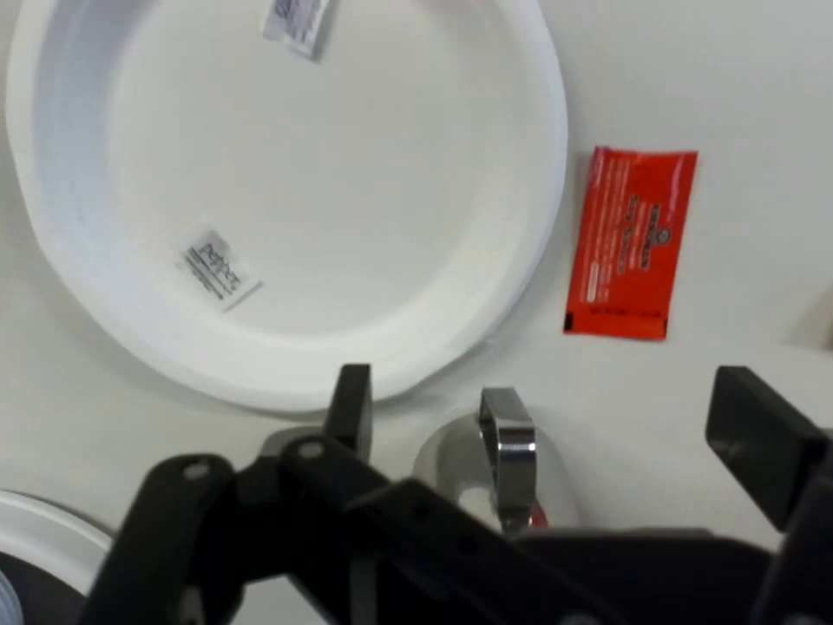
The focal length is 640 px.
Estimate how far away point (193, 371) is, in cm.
28.6
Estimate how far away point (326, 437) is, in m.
0.121
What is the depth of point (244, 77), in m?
0.267
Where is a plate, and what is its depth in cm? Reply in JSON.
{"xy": [294, 205], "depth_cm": 28.2}
